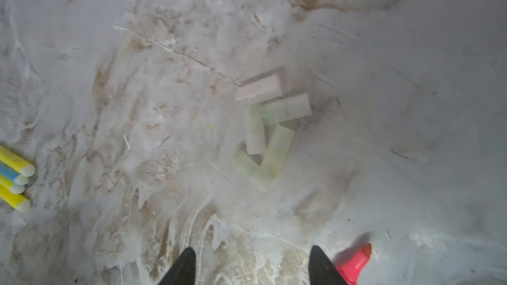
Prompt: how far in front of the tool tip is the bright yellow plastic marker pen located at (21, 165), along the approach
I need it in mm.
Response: 183 mm

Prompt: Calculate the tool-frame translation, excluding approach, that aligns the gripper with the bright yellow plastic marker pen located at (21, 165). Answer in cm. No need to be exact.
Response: Left by 31 cm, down by 8 cm

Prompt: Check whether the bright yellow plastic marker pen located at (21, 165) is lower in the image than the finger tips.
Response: No

